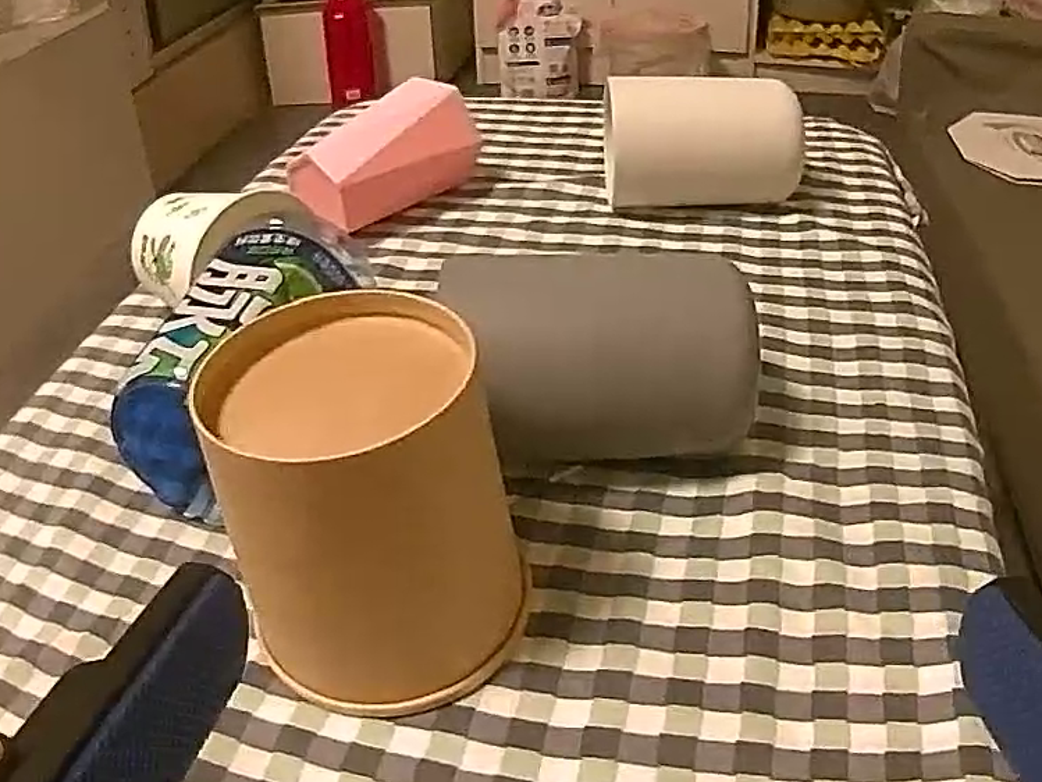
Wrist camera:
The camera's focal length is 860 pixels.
If a flash went off at the camera, which object would its light reach first, the white cup near [703, 141] or the grey cup near [610, 354]? The grey cup
Does the pink cup near [387, 159] miss out on being the more distant of it and the grey cup near [610, 354] from the lens? No
Packing a shelf left to right in the order shown in the photo, does the pink cup near [387, 159] go in before or after the grey cup near [610, 354]? Before
Leave the rightmost of the two items and take the other. Which one gets taken, the pink cup near [387, 159] or the grey cup near [610, 354]? The pink cup
If you stood in front of the camera looking at it, would the white cup near [703, 141] be on your right? No
